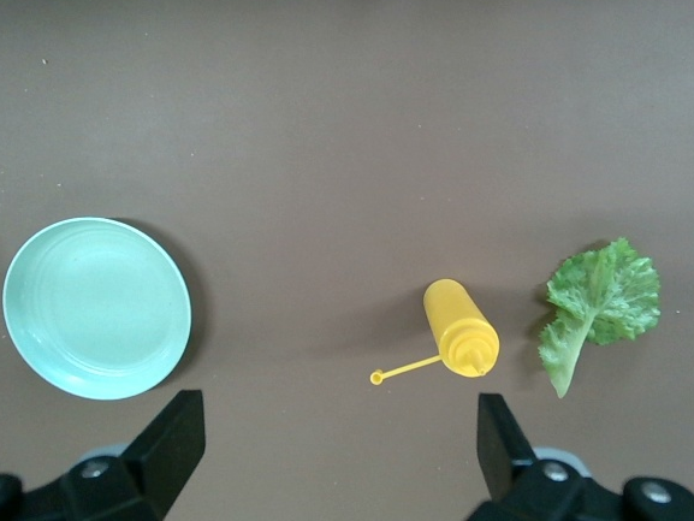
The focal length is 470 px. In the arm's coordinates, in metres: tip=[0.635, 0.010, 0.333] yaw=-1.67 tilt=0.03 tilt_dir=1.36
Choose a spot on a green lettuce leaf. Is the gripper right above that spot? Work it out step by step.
Green lettuce leaf: at (604, 291)
Going straight down, the gripper lands at: (371, 254)
Offset right in the image ≈ 0.244 m
Offset up in the image ≈ -0.040 m
Image right, in the arm's axes = (cos(yaw), sin(yaw)) = (cos(-1.67), sin(-1.67)) = (-0.099, -0.995)
Image up, in the arm's axes = (-sin(yaw), cos(yaw)) = (0.995, -0.099)
Move = offset right × image right + offset up × image up = 0.244 × (-0.099, -0.995) + (-0.040) × (0.995, -0.099) = (-0.064, -0.239) m
Target = tip + move = (0.635, 0.010) + (-0.064, -0.239) = (0.571, -0.229) m
Distance to move = √((-0.064)² + (-0.239)²) = 0.247 m
Lined up (within 0.02 m)? 0.247 ≥ 0.02, so no
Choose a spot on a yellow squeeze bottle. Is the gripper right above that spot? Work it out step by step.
Yellow squeeze bottle: at (464, 335)
Going straight down, the gripper lands at: (371, 254)
Offset right in the image ≈ 0.076 m
Offset up in the image ≈ -0.042 m
Image right, in the arm's axes = (cos(yaw), sin(yaw)) = (cos(-1.67), sin(-1.67)) = (-0.099, -0.995)
Image up, in the arm's axes = (-sin(yaw), cos(yaw)) = (0.995, -0.099)
Move = offset right × image right + offset up × image up = 0.076 × (-0.099, -0.995) + (-0.042) × (0.995, -0.099) = (-0.049, -0.071) m
Target = tip + move = (0.635, 0.010) + (-0.049, -0.071) = (0.586, -0.061) m
Distance to move = √((-0.049)² + (-0.071)²) = 0.086 m
Lined up (within 0.02 m)? 0.086 ≥ 0.02, so no
